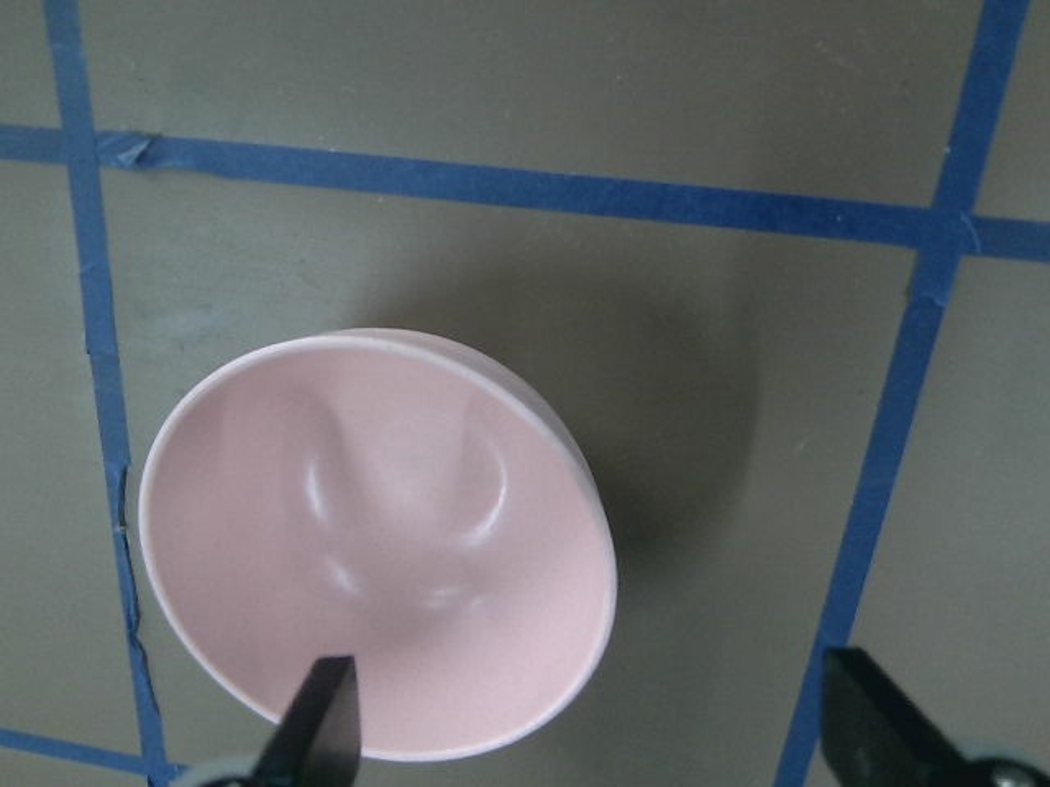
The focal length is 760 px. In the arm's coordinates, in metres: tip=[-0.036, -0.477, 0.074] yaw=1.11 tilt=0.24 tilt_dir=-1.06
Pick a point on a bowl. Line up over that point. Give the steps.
Bowl: at (366, 492)
Where the gripper would land: (591, 611)
Error right in the image ~ -0.072 m
Error up in the image ~ 0.006 m
Image right, in the arm's axes = (cos(yaw), sin(yaw)) = (cos(1.11), sin(1.11)) = (0.445, 0.896)
Image up, in the arm's axes = (-sin(yaw), cos(yaw)) = (-0.896, 0.445)
Move = error right * image right + error up * image up = -0.072 * (0.445, 0.896) + 0.006 * (-0.896, 0.445) = (-0.037, -0.062) m
Target = tip + move = (-0.036, -0.477) + (-0.037, -0.062) = (-0.073, -0.539) m
Length of the move = sqrt((-0.037)**2 + (-0.062)**2) = 0.072 m
Lined up to begin with (within 0.02 m)? 0.072 >= 0.02, so no
